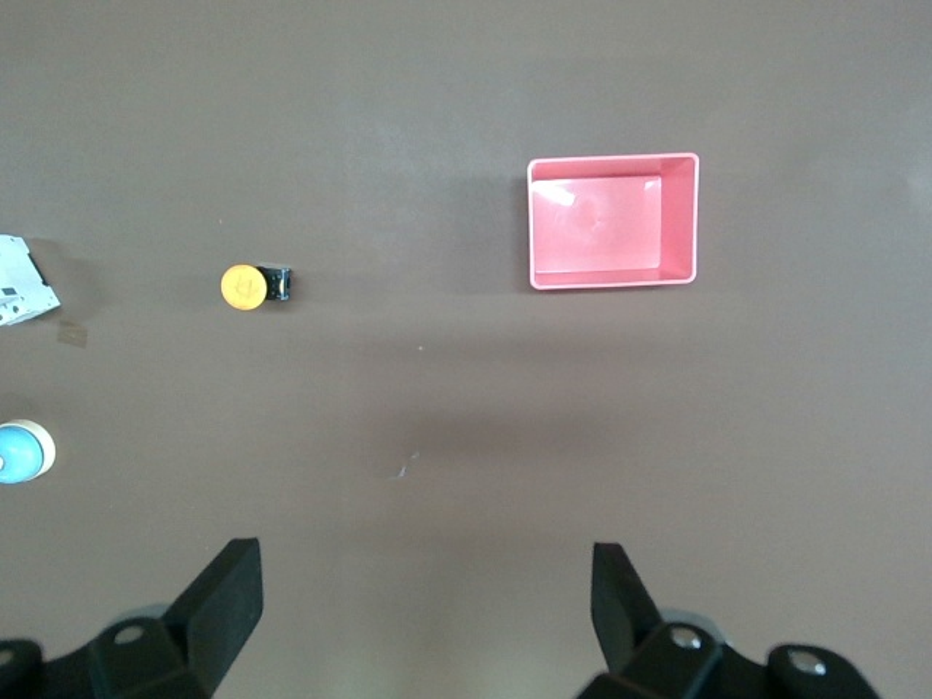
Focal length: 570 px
Which side edge, left or right, would the yellow button at (243,287) leave the frame through if it took the longest horizontal path out? Format: JSON
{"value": "right"}
Say someone nudges the pink box at (613,217) straight toward the middle of the picture. Would it slide left or right? Format: JSON
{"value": "left"}
